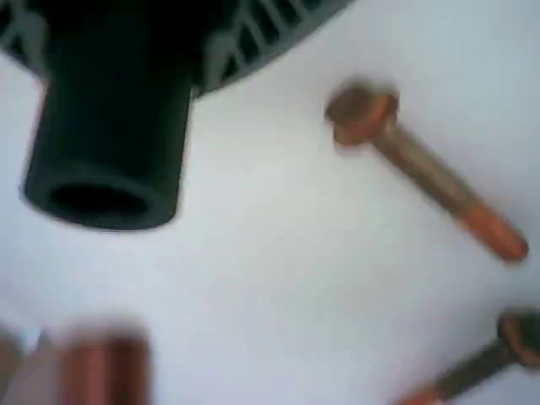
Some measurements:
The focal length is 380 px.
(1) Measure the black sleeve @ column 105, row 143 to the spot at pixel column 96, row 218, straight line.
Solution: about 1.5 centimetres
(2) Work out how far the black sleeve @ column 105, row 143 is from the camera's viewpoint.
Solution: about 5.6 centimetres
(3) For this image, determine the depth of the spot at pixel column 130, row 40.
Solution: about 6.3 centimetres
(4) The spot at pixel column 79, row 62 is how far from the spot at pixel column 130, row 40?
Solution: about 0.9 centimetres
